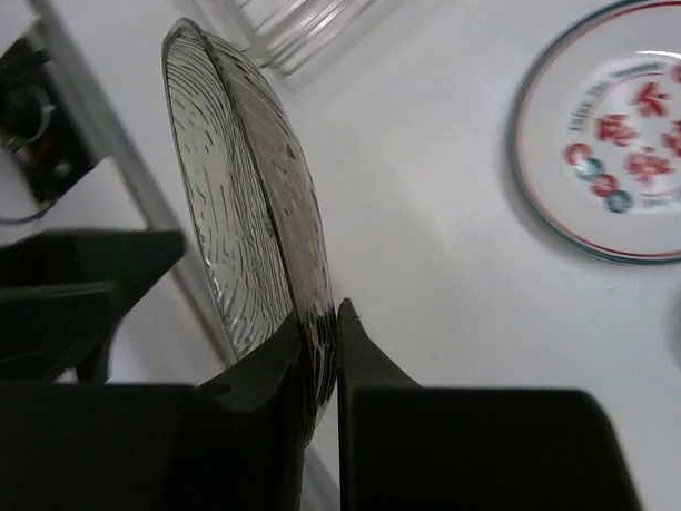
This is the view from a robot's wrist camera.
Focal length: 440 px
* **lens-to-spot at pixel <621, 102> distance:** 13.3 inches.
* **the spot at pixel <89, 253> or the spot at pixel <571, 43> in front:** The spot at pixel <89, 253>.
* **camera depth of the spot at pixel <526, 184>:** 13.6 inches.
* **measured depth of the spot at pixel <491, 46>:** 15.1 inches.
* **depth reading for the spot at pixel <520, 310>:** 14.9 inches.
* **range the spot at pixel <491, 46> to the spot at pixel <89, 253>:** 14.1 inches.
